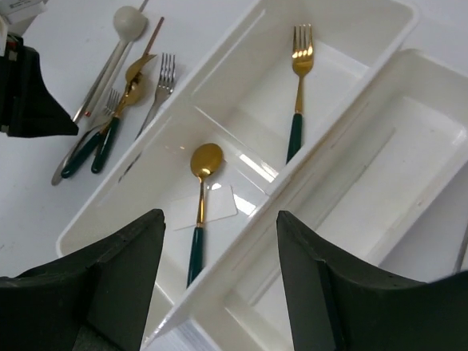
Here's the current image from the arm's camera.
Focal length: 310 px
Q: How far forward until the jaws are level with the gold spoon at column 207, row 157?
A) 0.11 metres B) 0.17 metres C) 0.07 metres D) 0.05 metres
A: B) 0.17 metres
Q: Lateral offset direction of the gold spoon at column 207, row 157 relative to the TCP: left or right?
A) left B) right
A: A) left
